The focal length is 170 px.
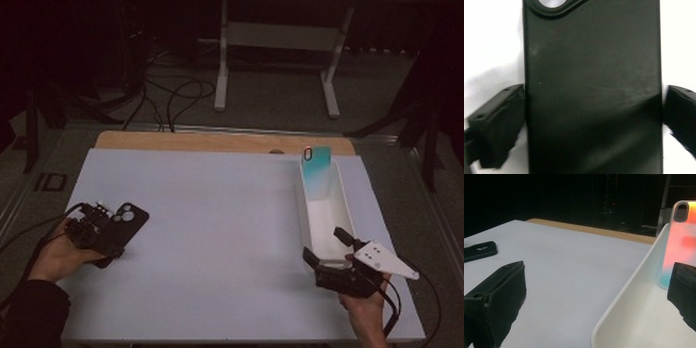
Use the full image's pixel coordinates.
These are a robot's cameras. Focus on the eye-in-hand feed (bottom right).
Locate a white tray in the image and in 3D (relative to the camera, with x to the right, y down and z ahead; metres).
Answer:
(625,300), at (0.042, 0.036, 0.155)

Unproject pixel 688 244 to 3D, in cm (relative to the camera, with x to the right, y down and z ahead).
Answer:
(18.1, -2.7, 27.8)

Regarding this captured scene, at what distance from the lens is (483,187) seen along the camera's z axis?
3.664 feet

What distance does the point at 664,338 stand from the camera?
0.20m

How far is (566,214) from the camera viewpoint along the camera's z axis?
1627 mm

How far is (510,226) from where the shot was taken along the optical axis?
0.62m

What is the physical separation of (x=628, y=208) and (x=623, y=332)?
1.87 meters

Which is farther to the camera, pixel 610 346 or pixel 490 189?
pixel 490 189

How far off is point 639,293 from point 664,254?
12.9cm

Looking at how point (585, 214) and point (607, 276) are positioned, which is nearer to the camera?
point (607, 276)

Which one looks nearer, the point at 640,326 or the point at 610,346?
the point at 610,346

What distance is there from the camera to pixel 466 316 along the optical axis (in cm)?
6.2

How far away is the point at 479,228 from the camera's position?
115.7cm

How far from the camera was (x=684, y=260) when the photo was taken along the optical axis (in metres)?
0.29

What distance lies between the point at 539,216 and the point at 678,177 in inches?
51.09

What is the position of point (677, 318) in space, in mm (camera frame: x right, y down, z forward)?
(134, 79, 230)

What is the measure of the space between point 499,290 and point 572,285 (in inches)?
9.55

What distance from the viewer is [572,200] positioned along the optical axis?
5.117 ft
